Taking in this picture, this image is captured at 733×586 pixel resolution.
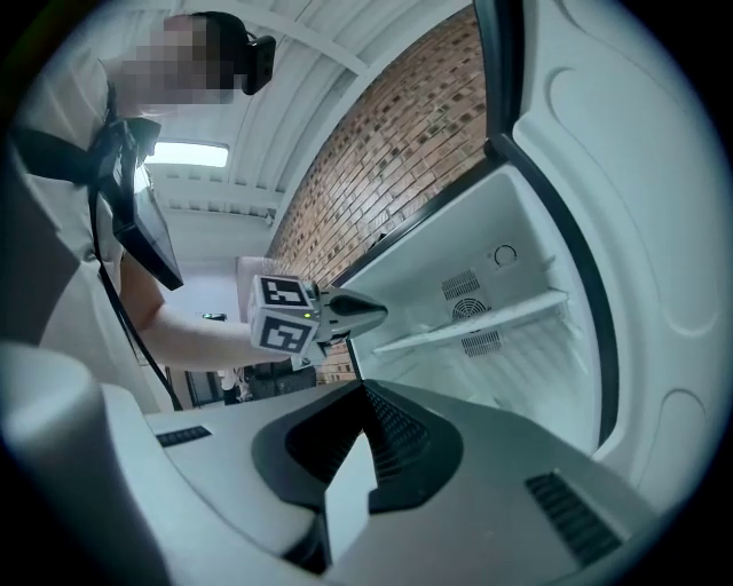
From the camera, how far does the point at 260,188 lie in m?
1.575

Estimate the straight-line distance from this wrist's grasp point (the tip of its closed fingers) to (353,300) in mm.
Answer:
175

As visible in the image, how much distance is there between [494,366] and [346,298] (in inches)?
13.71

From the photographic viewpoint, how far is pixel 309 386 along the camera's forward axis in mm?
1023

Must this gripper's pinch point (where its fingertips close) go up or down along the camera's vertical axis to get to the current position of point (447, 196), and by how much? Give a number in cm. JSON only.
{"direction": "up", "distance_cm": 17.0}

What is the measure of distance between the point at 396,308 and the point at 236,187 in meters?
2.073

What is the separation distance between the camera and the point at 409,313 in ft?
1.515

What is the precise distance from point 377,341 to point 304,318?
24.4 centimetres

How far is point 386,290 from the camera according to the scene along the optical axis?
0.416 metres

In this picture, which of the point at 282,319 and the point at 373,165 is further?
the point at 373,165

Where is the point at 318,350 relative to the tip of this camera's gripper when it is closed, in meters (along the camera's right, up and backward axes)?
(-0.053, -0.028, -0.118)

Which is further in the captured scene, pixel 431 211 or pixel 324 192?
pixel 324 192

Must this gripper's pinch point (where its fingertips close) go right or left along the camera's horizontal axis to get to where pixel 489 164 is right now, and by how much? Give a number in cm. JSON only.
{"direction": "right", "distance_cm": 14.6}

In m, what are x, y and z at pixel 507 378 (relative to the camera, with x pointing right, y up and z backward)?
(0.307, -0.184, -0.277)

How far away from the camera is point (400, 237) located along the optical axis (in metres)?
0.243

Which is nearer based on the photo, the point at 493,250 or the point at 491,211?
the point at 491,211

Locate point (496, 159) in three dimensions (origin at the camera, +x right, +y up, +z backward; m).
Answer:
(0.139, 0.138, -0.125)

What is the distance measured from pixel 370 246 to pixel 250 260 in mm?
3367

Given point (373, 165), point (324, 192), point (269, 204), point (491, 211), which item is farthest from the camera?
point (269, 204)

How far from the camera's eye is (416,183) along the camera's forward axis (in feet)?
1.855

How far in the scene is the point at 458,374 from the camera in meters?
0.363

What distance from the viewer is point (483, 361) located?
320mm

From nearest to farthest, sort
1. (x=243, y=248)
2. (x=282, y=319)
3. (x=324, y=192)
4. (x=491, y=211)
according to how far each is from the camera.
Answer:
1. (x=282, y=319)
2. (x=491, y=211)
3. (x=324, y=192)
4. (x=243, y=248)

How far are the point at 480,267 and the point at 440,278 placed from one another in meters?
0.096

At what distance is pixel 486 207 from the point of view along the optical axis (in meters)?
0.186

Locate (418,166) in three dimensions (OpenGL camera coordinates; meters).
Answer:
(0.210, 0.472, -0.547)

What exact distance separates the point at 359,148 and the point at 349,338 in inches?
38.80
